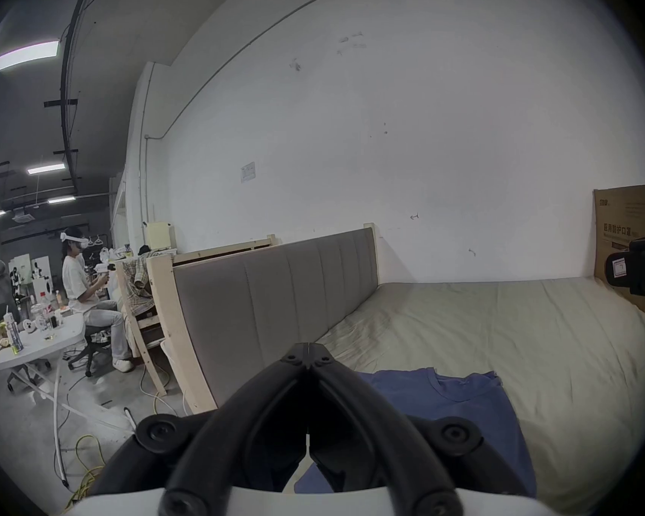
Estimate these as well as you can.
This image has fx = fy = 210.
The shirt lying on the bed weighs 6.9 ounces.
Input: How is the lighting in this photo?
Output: The lighting is fairly dim and muted, with bright ceiling lights visible on the left.
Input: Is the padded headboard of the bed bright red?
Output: No, the padded headboard is grey.
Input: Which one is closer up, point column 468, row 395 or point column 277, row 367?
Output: point column 277, row 367
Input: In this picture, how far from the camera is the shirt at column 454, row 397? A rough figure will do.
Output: ~35 cm
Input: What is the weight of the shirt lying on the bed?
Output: The shirt on the bed weighs 6.9 ounces.
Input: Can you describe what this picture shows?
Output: A black gripper is in front of a bed with a pale green sheet, a grey padded headboard and a blue shirt lying on it, while people sit near a cluttered white table in the background on the left.
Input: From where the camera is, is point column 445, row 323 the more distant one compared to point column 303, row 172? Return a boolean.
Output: false
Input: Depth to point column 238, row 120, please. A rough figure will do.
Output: ~181 cm
